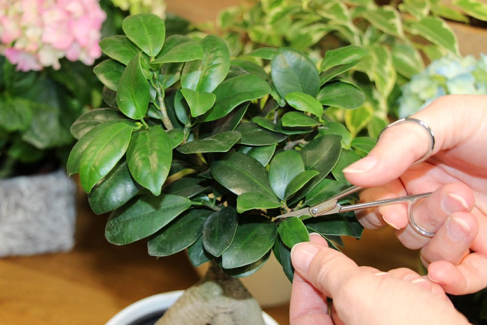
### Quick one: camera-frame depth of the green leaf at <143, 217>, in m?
Its depth is about 0.365 metres.

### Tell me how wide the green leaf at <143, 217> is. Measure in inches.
My estimate is 0.8 inches.

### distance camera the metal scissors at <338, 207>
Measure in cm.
36.3 centimetres, roughly.

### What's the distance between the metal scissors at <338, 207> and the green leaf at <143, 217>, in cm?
My estimate is 10.2 centimetres.

